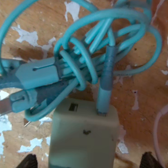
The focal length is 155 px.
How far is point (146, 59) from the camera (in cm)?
11.1
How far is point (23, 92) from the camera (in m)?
0.087
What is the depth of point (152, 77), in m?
0.112
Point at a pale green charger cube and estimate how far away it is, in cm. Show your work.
Position in the image: (83, 140)
Edge pixels: (50, 137), (115, 149)
Size in the image = sqrt((115 - 50)^2 + (149 - 137)^2) = 66 px
Actual size: about 3.9 cm
Depth = focal length * actual size / size in the image = 155 * 3.9 / 66 = 9.2 cm
